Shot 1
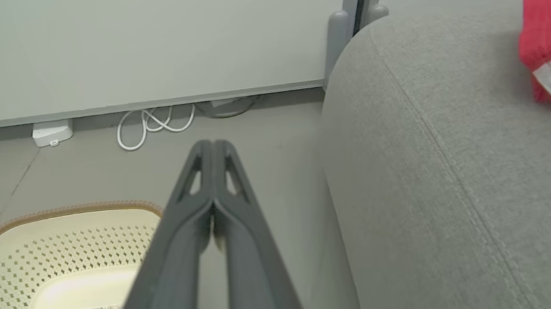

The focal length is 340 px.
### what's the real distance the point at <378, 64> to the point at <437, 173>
The point at <378, 64> and the point at <437, 173> sit about 16.0 cm from each other.

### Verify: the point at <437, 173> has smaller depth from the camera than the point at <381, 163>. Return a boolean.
true

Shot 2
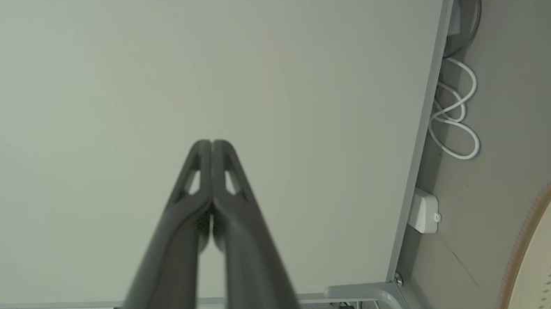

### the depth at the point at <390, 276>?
The point at <390, 276> lies at roughly 98.9 cm from the camera.

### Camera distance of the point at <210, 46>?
From the lens, the point at <210, 46> is about 61.2 cm away.

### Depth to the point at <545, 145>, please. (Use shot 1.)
The point at <545, 145> has a depth from the camera of 25.5 cm.

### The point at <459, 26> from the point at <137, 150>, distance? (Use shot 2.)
From the point at <459, 26> to the point at <137, 150> it is 70.7 cm.

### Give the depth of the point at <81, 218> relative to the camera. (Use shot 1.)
Looking through the camera, the point at <81, 218> is about 46.8 cm away.

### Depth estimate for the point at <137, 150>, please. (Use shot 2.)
Looking through the camera, the point at <137, 150> is about 68.6 cm away.

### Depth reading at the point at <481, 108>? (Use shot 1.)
The image puts the point at <481, 108> at a depth of 29.2 cm.

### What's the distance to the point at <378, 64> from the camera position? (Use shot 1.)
The camera is separated from the point at <378, 64> by 38.9 cm.

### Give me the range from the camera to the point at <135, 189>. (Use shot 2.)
Seen from the camera, the point at <135, 189> lies at a depth of 73.0 cm.

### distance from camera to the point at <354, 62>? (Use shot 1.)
The point at <354, 62> has a depth from the camera of 43.2 cm.

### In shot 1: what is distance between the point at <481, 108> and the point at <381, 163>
A string stretched from the point at <481, 108> to the point at <381, 163> would measure 9.0 cm.

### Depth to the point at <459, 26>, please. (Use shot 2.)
As far as I can tell, the point at <459, 26> is 73.1 cm from the camera.

